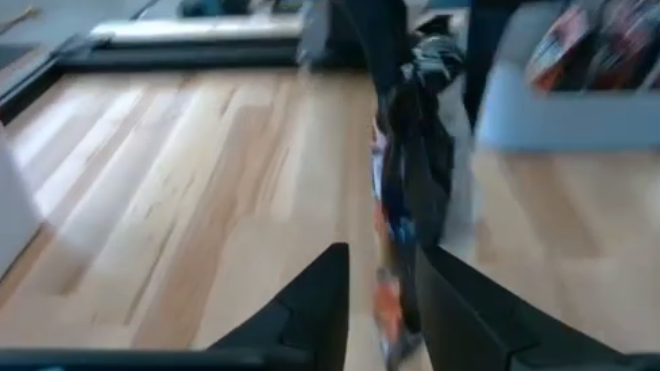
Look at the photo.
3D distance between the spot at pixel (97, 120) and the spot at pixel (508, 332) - 0.50 m
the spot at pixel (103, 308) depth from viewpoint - 0.28 m
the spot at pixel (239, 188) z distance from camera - 0.37 m
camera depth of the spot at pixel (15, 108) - 0.49 m
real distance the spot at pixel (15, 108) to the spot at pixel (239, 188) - 0.30 m
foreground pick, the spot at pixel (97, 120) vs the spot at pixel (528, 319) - The spot at pixel (528, 319)
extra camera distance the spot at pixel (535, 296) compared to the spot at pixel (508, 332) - 0.20 m
